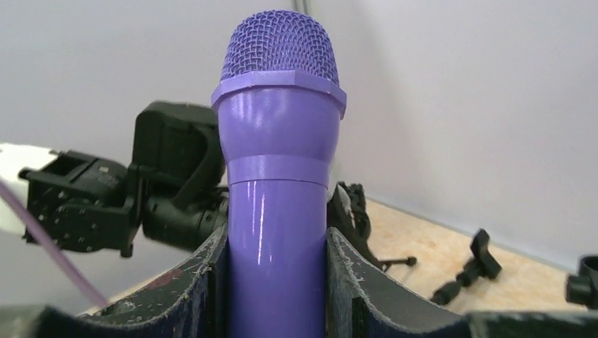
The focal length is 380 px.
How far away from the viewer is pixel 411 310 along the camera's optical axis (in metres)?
0.072

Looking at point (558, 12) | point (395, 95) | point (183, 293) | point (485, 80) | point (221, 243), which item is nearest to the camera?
point (183, 293)

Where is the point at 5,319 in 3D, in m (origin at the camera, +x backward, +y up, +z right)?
(-0.032, -0.014, -0.027)

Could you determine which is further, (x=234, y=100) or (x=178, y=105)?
(x=178, y=105)

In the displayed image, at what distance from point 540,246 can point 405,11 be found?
46.9 centimetres

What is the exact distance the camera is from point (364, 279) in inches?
3.64

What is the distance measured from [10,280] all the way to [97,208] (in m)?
0.533

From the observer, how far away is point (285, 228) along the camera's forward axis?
11.9 cm

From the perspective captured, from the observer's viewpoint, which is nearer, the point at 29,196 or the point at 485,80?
the point at 29,196

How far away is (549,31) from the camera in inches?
20.60

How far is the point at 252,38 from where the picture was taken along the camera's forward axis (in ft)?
0.434

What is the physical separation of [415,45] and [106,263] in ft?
2.375

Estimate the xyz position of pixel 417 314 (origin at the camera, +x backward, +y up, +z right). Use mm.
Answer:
(-70, -27, 22)

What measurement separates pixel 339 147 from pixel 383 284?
2.876 feet

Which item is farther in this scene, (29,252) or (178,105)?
(29,252)

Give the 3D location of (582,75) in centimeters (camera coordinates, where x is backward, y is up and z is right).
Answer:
(-51.0, 12.4, 37.8)

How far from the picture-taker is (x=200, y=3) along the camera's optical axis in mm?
740

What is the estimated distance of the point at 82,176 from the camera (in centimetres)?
28.7

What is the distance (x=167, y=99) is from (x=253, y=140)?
0.675 m

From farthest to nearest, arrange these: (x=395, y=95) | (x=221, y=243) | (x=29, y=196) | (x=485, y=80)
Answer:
1. (x=395, y=95)
2. (x=485, y=80)
3. (x=29, y=196)
4. (x=221, y=243)

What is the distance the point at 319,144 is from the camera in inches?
5.00

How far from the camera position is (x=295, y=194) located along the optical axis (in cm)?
12.2
